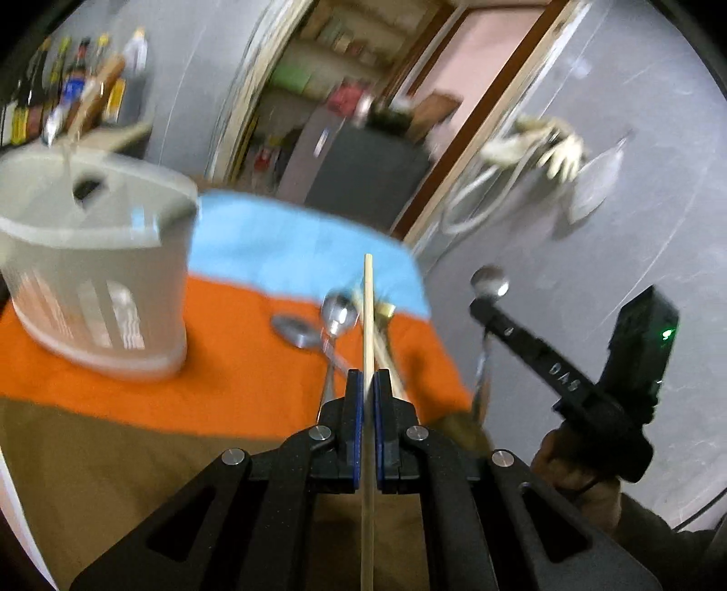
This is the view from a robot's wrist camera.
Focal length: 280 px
**Question:** Estimate how far from the lens the point at column 180, row 431 is.
**Answer:** 0.147 metres

**Question:** Which is the closer of the two, the point at column 300, row 163 or the point at column 326, row 508?
**Answer:** the point at column 326, row 508

**Question:** Which is farther away in this picture, the point at column 144, row 177 or the point at column 384, row 177?
**Answer:** the point at column 384, row 177

**Question:** Can you tell how far the point at column 294, row 470 is from the camera?
**Answer:** 0.063 metres

